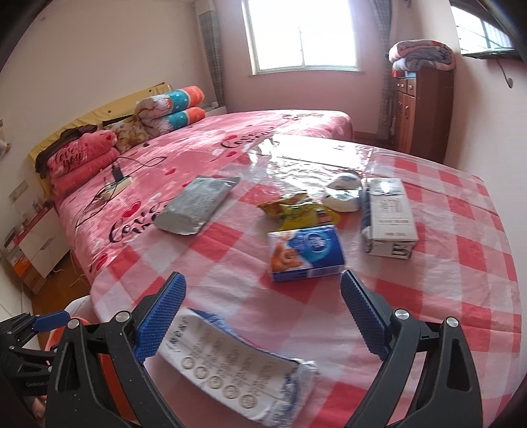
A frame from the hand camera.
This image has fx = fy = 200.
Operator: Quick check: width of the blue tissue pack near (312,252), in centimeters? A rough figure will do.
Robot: 7 cm
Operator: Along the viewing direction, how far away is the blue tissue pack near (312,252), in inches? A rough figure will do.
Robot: 8 in
